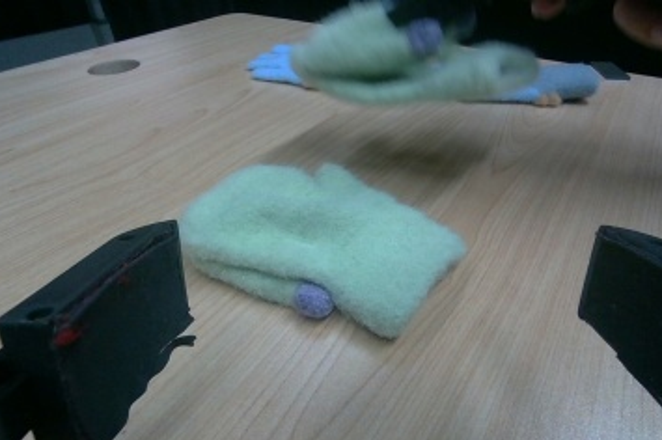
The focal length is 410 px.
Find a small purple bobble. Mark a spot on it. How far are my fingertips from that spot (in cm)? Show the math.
Where the fingertips would meet: at (381, 247), depth ≈ 11.2 cm
Small purple bobble: at (314, 297), depth ≈ 15.0 cm
Forward = object depth - fingertip depth = 15.0 - 11.2 = 3.8 cm
Right of the fingertips ≈ -2.1 cm
Down from the fingertips ≈ 2.1 cm
Straight-line distance = √(forward² + right² + down²) = √(3.8² + (-2.1)² + 2.1²) = 4.8 cm
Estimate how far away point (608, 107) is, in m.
0.319
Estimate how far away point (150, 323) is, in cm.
7.4
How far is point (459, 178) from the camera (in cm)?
23.7
